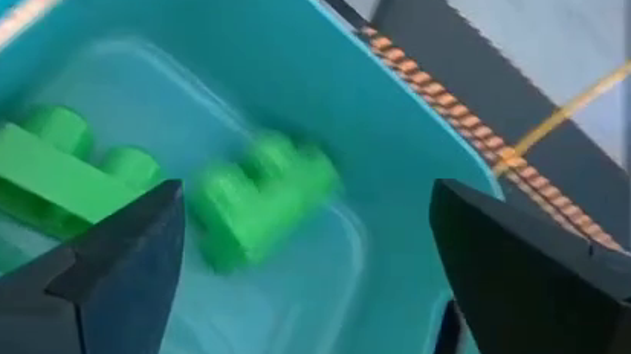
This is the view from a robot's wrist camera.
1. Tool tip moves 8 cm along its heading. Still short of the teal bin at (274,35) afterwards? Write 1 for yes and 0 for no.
1
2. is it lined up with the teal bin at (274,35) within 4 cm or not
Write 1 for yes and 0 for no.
1
